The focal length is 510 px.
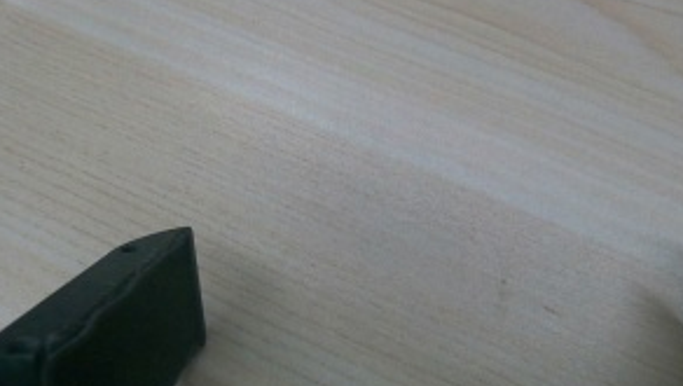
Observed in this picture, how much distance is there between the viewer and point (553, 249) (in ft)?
0.330

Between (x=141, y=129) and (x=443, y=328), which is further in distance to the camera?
(x=141, y=129)

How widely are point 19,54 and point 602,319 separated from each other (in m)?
0.153

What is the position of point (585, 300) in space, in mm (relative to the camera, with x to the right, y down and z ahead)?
(48, 21, 95)

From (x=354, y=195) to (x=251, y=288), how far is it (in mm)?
29

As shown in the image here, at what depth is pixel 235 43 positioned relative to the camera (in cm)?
13.6

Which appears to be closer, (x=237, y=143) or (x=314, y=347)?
(x=314, y=347)

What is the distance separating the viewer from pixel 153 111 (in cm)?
12.8

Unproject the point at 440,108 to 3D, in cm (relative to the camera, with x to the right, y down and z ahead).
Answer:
(2.4, -2.0, 12.0)

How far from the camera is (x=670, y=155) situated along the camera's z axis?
0.108 m

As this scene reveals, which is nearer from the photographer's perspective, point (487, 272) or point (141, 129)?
point (487, 272)

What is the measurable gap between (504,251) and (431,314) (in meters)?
0.020

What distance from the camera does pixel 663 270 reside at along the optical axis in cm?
9.6

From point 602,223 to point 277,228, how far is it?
0.069 metres

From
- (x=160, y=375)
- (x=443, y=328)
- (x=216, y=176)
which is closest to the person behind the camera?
(x=160, y=375)

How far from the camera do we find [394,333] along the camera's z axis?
0.096 m

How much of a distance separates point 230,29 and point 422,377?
0.329 ft

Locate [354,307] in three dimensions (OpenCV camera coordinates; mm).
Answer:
(3, 23, 99)

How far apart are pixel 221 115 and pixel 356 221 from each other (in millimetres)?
43

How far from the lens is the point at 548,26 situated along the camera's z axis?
0.425 ft

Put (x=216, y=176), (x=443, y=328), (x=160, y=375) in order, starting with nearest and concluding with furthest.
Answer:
(x=160, y=375)
(x=443, y=328)
(x=216, y=176)

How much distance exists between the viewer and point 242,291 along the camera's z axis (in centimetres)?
10.4

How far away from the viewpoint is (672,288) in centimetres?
9.4
